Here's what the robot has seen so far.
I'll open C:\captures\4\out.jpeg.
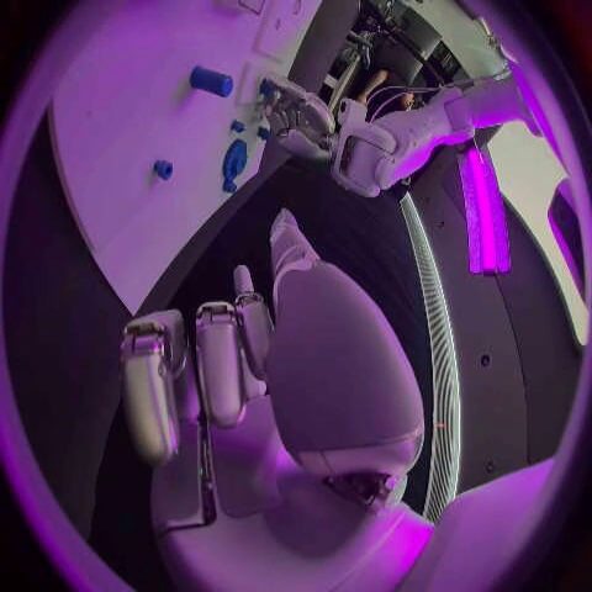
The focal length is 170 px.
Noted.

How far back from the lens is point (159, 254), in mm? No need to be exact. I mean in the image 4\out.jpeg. 183
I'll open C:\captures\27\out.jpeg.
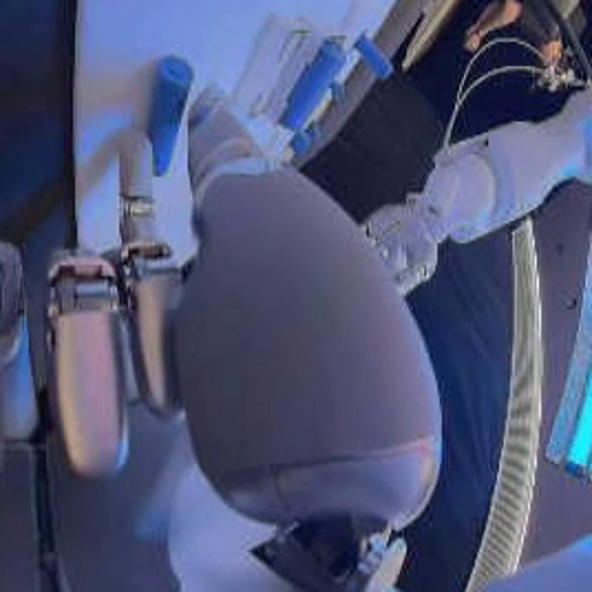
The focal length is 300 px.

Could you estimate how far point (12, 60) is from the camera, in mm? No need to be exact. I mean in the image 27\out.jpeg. 43
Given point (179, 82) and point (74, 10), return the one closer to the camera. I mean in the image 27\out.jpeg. point (74, 10)
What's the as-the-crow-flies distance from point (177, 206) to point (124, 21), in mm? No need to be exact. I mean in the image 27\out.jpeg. 152
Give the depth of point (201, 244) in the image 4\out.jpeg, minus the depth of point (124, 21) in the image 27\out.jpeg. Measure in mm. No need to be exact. 263
